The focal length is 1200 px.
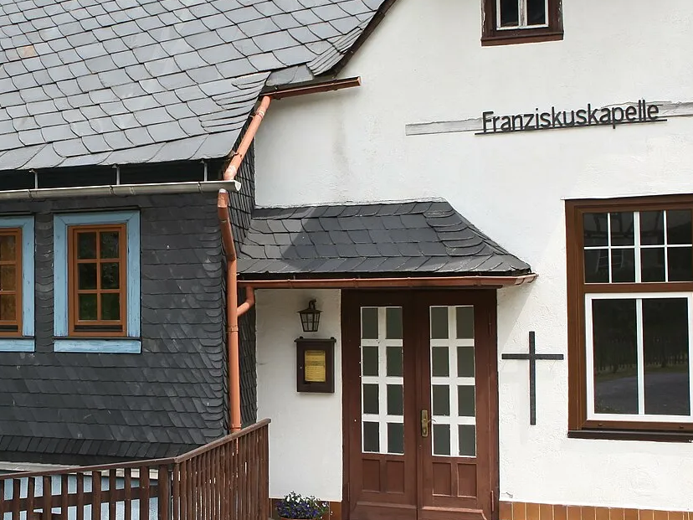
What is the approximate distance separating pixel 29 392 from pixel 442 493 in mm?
4328

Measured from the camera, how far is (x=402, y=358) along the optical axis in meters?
12.5

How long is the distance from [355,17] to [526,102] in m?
2.38

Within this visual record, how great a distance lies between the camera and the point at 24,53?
567 inches

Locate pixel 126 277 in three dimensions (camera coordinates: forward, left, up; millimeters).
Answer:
(12036, 2222, -184)

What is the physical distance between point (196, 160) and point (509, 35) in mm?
3322

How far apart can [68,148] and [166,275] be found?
1733 mm

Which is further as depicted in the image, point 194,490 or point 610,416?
point 610,416

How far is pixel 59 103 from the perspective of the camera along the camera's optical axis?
1312cm

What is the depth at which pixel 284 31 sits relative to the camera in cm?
1325

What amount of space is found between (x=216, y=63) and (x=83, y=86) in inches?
63.3

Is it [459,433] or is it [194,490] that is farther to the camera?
[459,433]

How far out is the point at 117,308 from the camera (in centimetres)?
1213

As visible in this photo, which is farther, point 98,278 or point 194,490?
point 98,278

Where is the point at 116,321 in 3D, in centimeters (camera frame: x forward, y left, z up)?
(1213, 234, -64)

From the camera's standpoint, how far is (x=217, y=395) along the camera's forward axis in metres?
11.7

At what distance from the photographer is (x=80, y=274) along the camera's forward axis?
12315 mm

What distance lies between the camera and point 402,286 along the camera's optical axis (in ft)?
38.9

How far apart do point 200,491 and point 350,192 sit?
13.0 ft

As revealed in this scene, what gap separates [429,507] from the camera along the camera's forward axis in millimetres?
12286

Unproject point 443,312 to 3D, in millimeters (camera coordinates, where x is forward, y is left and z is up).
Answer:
(12357, -940, -519)
